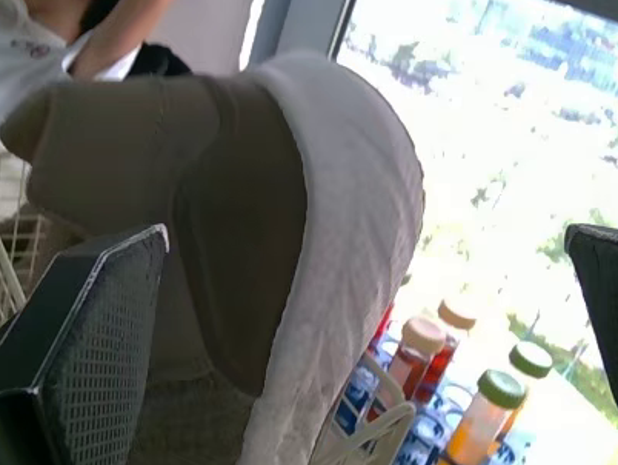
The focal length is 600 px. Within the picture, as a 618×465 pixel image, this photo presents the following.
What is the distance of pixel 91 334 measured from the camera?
7.3 centimetres

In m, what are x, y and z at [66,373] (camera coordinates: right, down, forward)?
(-0.027, 0.016, 0.067)

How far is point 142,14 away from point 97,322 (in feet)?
3.287

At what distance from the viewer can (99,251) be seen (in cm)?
8.3

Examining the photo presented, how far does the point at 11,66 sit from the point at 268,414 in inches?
39.26

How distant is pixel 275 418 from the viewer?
216 millimetres

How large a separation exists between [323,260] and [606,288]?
0.128 m

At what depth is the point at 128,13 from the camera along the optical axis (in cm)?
97.1

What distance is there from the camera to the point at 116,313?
0.267 ft

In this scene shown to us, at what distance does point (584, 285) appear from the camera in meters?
0.096

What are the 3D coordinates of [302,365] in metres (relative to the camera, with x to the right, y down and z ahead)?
(-0.002, 0.047, 0.214)

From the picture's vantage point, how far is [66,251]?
84 millimetres

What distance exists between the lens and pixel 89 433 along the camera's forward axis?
0.071m

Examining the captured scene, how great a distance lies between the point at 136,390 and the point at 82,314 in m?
0.020

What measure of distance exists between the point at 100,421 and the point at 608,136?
935 mm

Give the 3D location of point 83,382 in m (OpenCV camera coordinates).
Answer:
(-0.026, 0.017, 0.070)

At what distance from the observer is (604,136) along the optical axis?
87.3 centimetres
